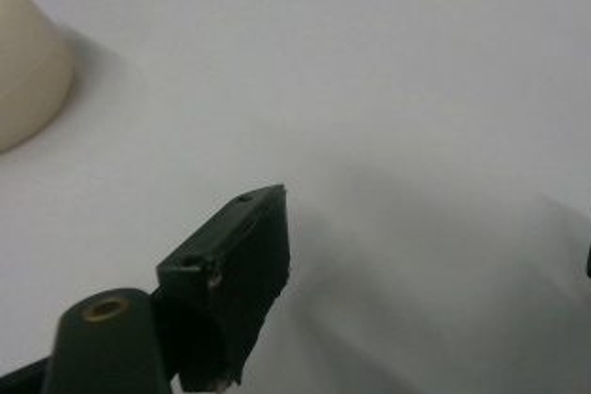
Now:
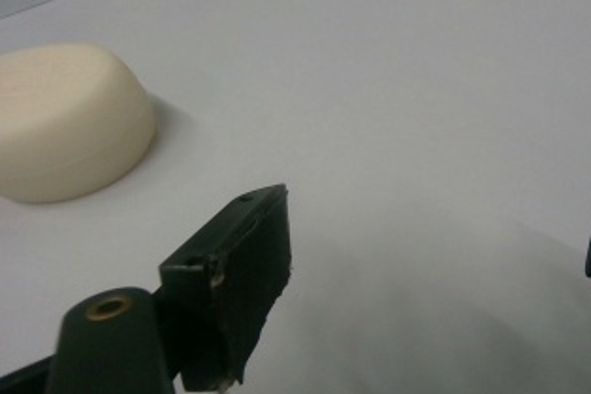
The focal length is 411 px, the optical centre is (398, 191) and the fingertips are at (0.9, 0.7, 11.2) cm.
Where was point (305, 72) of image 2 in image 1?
[259, 0]
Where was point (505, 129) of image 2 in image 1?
[497, 70]
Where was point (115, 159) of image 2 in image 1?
[22, 110]
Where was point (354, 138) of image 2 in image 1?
[324, 83]
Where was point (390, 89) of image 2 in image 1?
[364, 22]
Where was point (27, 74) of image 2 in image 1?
out of view
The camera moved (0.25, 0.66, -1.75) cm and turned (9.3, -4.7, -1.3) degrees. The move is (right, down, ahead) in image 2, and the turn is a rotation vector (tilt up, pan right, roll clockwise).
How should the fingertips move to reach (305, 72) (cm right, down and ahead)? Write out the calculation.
Match in image 1: (259, 0)
Lens distortion: small
Without the rotation = (259, 0) rotated by (-9.3, 4.7, 1.3) degrees = (306, 77)
Shift in y = 77 − 72 = 5 px, too small to triangulate
Depth by eye ≈ 21.5 cm
Right of the camera = (x − centre x) × depth / focal length = (305 − 398) × 21.5 / 411 = -4.9 cm
Down from the camera = (y − centre y) × depth / focal length = (72 − 191) × 21.5 / 411 = -6.2 cm
Offset = (right, down, depth) − fingertips = (-4.9, -6.2, 21.5) − (0.9, 0.7, 11.2) = (-5.8, -6.9, 10.3) cm
Between the fingers? no
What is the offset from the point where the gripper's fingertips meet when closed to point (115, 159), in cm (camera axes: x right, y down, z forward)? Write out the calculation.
Match in image 1: (22, 110)
Lens distortion: small
Without the rotation = (22, 110) rotated by (-9.3, 4.7, 1.3) degrees = (87, 173)
Shift in x = 87 − 115 = -28 px
Pixels from centre = 87 − 398 = -311 px
Depth = (focal length × move right − pixels from centre × move ahead) / shift = (411 × 0.25 − (-311) × (-1.75)) / (-28) = (102.75 − 544.25) / (-28) = -441.5 / (-28) = 15.8 cm
Right of the camera = (x − centre x) × depth / focal length = (115 − 398) × 15.8 / 411 = -10.9 cm
Down from the camera = (y − centre y) × depth / focal length = (159 − 191) × 15.8 / 411 = -1.2 cm
Offset = (right, down, depth) − fingertips = (-10.9, -1.2, 15.8) − (0.9, 0.7, 11.2) = (-11.8, -1.9, 4.6) cm
Between the fingers? no
